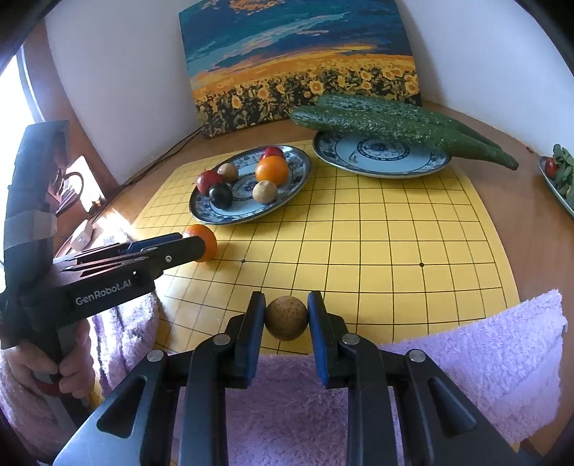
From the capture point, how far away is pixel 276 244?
0.609 feet

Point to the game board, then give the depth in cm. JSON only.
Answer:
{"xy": [359, 233], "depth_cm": 17.2}

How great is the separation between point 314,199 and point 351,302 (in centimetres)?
11.1

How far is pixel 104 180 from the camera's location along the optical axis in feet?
1.405

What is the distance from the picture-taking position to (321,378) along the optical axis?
6.6 cm

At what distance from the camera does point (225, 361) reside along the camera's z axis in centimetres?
6.9

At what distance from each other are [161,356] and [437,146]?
26.7cm

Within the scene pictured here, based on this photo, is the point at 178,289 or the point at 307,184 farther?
the point at 307,184

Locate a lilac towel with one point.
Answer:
(466, 351)

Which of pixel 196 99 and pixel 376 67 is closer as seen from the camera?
pixel 376 67

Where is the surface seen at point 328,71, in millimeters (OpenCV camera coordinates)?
(80, -333, 334)

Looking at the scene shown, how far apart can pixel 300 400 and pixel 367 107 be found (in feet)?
1.025

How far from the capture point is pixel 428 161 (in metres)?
0.200

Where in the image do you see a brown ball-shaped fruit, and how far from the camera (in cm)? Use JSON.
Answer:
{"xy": [286, 317], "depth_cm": 10.5}

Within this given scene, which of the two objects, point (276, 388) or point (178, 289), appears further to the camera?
point (178, 289)

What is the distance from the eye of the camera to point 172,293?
178 mm

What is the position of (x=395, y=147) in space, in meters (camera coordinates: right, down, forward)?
(0.134, -0.116, 0.234)

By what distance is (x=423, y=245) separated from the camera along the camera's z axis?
14.8 cm

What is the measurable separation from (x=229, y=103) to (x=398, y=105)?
35.0 centimetres

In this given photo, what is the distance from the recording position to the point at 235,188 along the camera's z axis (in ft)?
0.835
